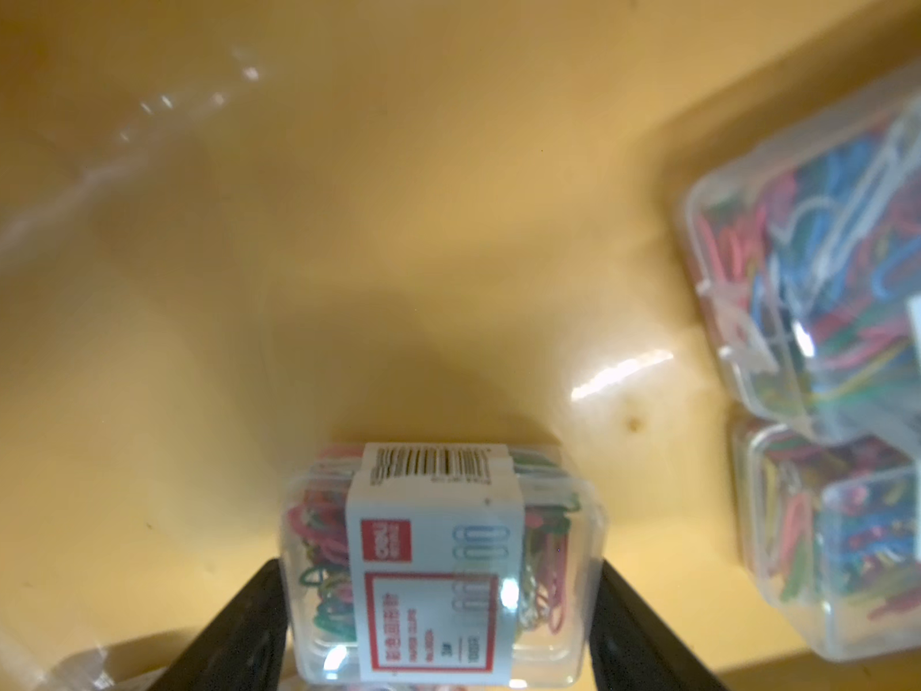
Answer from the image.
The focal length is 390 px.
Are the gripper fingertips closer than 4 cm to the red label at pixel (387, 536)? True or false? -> True
